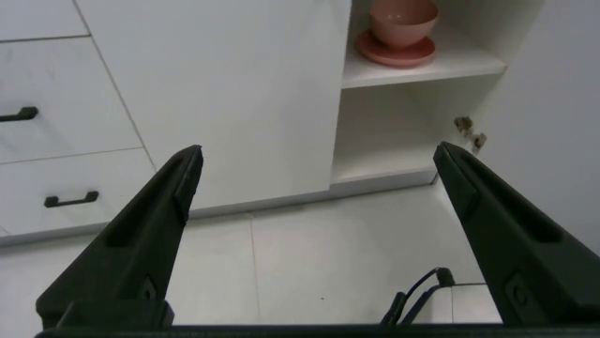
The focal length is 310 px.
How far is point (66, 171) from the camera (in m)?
0.624
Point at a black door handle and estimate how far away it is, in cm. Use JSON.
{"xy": [51, 202], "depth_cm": 65.8}
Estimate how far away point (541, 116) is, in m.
0.620
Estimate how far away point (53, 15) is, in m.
0.434
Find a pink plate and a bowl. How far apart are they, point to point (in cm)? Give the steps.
Pink plate: at (413, 55), depth ≈ 66.0 cm
Bowl: at (409, 32), depth ≈ 64.0 cm
Difference in the image plane ≈ 4.5 cm
Depth difference = 66.0 - 64.0 = 2.0 cm
Total distance = sqrt(difference in the image plane^2 + depth difference^2) = sqrt(4.5^2 + 2.0^2) = 4.9 cm
